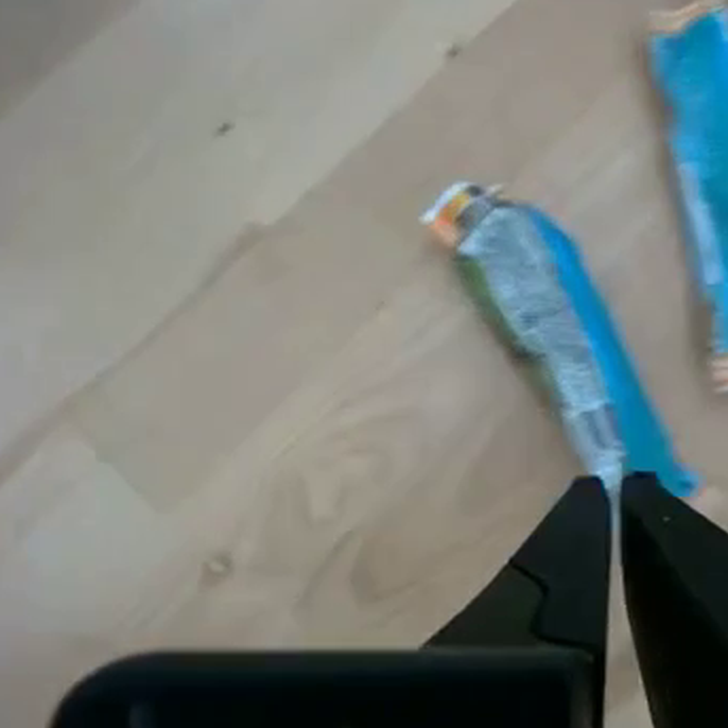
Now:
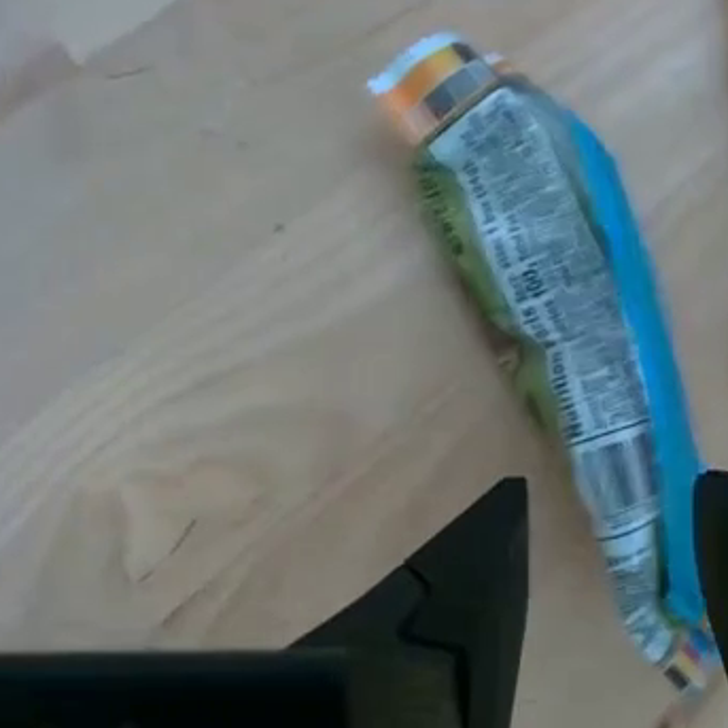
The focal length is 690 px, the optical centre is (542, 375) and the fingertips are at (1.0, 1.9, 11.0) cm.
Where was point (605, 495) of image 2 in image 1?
[588, 442]
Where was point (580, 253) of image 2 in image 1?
[554, 298]
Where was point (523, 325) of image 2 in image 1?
[527, 345]
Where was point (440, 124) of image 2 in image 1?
[464, 233]
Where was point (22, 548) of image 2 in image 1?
[255, 507]
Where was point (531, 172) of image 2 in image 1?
[518, 254]
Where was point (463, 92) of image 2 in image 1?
[476, 213]
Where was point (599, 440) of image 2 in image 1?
[579, 408]
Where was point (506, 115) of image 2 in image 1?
[500, 223]
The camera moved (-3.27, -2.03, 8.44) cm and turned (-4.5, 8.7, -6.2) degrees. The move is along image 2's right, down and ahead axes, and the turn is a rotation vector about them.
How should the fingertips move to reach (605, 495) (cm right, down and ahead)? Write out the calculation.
In image 1: (588, 442)
Lens distortion: small
Without the rotation = (588, 442) rotated by (4.5, -8.7, 6.2) degrees = (479, 387)
Parallax in x = 479 - 605 = -126 px
Pixels from centre = 479 - 542 = -63 px
Depth = (focal length × move right - pixels from centre × move ahead) / parallax = (690 × (-3.27) - (-63) × 8.44) / (-126) = (-2256.3 - (-531.72)) / (-126) = -1724.58 / (-126) = 13.7 cm
Right of the camera = (x - centre x) × depth / focal length = (605 - 542) × 13.7 / 690 = 1.3 cm
Down from the camera = (y - centre y) × depth / focal length = (495 - 375) × 13.7 / 690 = 2.4 cm
Offset = (right, down, depth) - fingertips = (1.3, 2.4, 13.7) - (1.0, 1.9, 11.0) = (0.3, 0.5, 2.7) cm
Between the fingers? no
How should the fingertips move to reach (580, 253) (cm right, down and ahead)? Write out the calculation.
In image 1: (554, 298)
Lens distortion: small
Without the rotation = (554, 298) rotated by (4.5, -8.7, 6.2) degrees = (460, 238)
Parallax in x = 460 - 580 = -120 px
Pixels from centre = 460 - 542 = -82 px
Depth = (focal length × move right - pixels from centre × move ahead) / parallax = (690 × (-3.27) - (-82) × 8.44) / (-120) = (-2256.3 - (-692.08)) / (-120) = -1564.22 / (-120) = 13.0 cm
Right of the camera = (x - centre x) × depth / focal length = (580 - 542) × 13.0 / 690 = 0.7 cm
Down from the camera = (y - centre y) × depth / focal length = (253 - 375) × 13.0 / 690 = -2.3 cm
Offset = (right, down, depth) - fingertips = (0.7, -2.3, 13.0) - (1.0, 1.9, 11.0) = (-0.3, -4.2, 2.0) cm
Between the fingers? no
